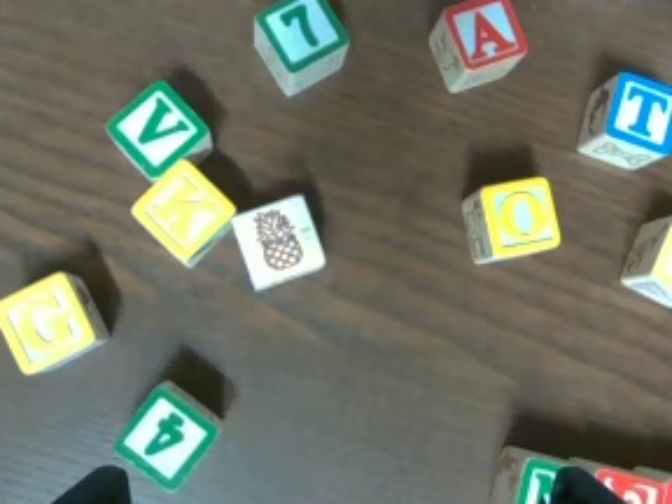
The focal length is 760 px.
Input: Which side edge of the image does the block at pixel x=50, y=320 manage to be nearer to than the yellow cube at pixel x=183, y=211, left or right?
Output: left
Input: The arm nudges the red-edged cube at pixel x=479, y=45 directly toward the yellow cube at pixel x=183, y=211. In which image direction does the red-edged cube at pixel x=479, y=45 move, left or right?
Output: left
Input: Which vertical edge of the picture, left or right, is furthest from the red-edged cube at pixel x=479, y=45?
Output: left
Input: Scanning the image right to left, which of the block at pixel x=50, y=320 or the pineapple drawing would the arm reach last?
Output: the block
